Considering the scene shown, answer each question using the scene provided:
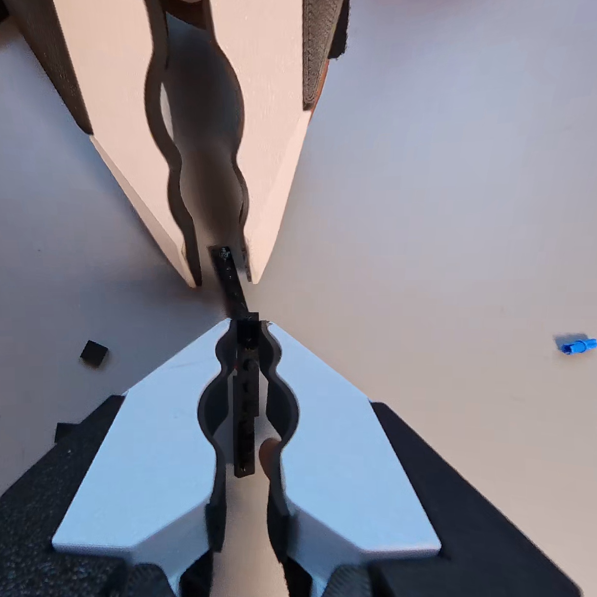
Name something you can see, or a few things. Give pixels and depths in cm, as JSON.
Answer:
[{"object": "long black strip", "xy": [243, 419], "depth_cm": 14.6}]

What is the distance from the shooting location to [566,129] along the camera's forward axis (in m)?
0.229

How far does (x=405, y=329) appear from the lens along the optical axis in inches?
7.15

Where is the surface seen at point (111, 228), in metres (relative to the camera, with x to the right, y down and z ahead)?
(-0.083, -0.029, 0.171)

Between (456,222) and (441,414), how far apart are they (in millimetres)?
90

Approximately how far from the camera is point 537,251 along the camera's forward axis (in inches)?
8.09

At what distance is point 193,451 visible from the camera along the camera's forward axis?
2.93 inches

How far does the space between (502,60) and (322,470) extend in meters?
0.240

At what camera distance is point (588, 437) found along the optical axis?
0.596ft

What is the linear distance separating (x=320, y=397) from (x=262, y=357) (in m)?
0.037

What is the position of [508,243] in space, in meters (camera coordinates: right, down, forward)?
(0.095, -0.022, 0.204)

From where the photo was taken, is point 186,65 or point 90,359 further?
point 186,65

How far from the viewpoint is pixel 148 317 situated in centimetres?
16.2

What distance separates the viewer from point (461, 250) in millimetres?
198

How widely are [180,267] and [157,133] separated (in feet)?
0.155

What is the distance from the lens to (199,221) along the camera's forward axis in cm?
17.9
